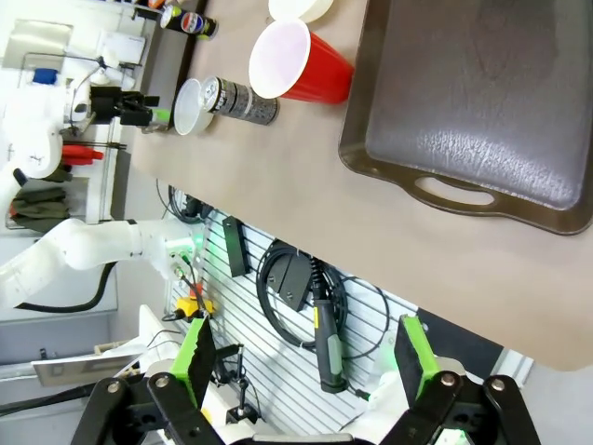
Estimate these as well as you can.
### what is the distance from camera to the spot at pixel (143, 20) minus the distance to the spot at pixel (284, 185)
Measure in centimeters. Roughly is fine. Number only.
289

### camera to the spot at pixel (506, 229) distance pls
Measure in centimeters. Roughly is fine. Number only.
28

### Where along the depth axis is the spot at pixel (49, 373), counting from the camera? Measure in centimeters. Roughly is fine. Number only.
69

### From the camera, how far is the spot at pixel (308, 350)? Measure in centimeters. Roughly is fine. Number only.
66

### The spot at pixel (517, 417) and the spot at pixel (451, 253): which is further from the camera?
spot at pixel (451, 253)

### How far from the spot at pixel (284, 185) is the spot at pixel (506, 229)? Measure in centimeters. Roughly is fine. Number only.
31

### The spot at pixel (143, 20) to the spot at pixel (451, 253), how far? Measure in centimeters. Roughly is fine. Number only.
449

